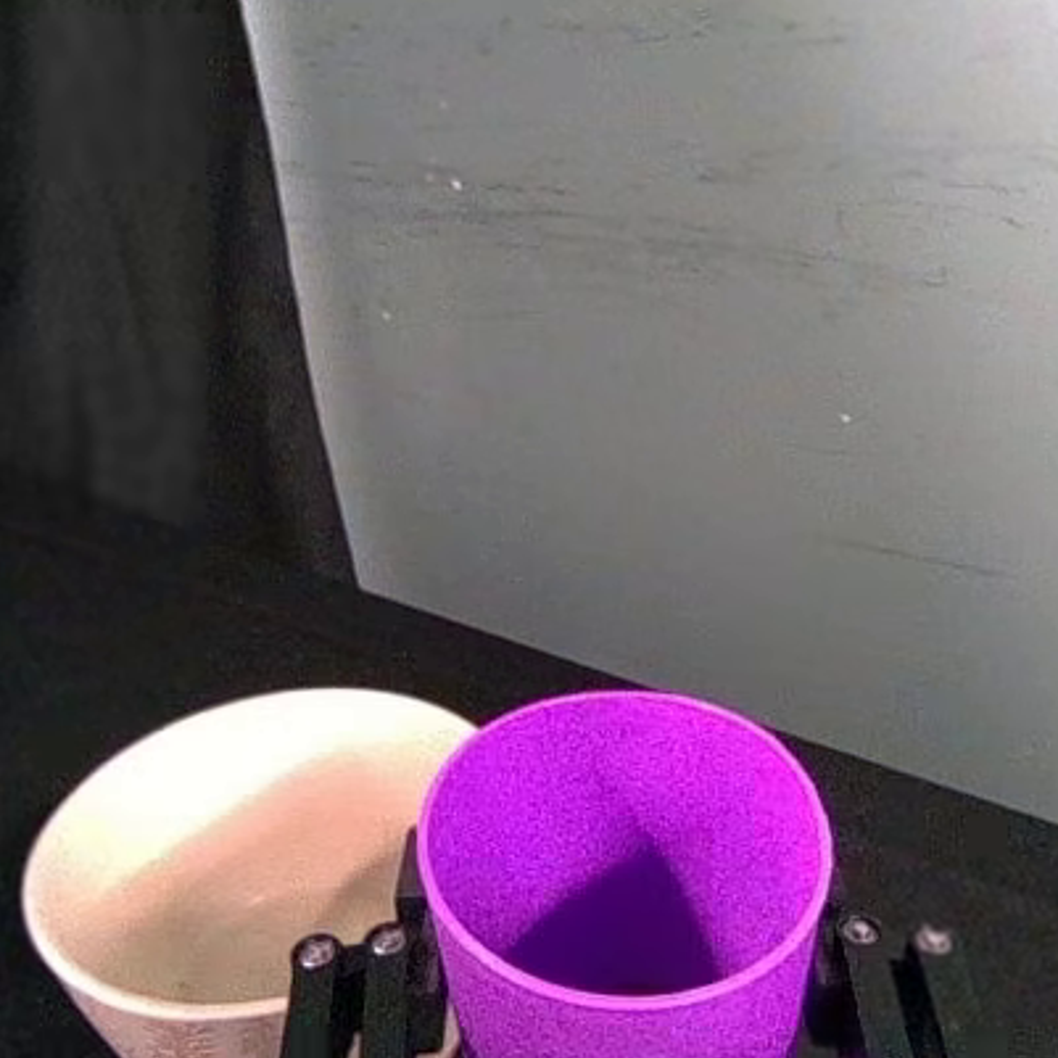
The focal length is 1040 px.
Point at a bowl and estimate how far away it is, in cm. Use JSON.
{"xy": [215, 858], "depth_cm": 33.7}
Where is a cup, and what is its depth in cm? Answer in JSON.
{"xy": [623, 858], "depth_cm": 16.0}
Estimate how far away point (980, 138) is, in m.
0.59
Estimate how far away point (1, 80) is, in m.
0.78
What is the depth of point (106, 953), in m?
0.29
